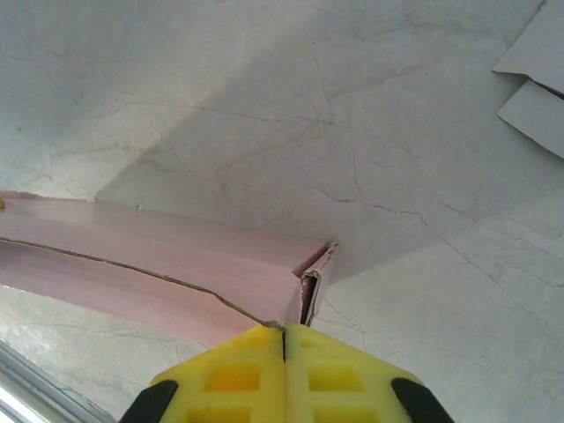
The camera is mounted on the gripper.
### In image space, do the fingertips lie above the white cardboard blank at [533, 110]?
no

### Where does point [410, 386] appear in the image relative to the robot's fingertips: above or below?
below

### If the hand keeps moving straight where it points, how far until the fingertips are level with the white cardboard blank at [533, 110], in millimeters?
roughly 140 mm

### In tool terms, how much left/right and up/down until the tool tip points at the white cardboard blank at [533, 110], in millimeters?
right 148 mm and up 37 mm

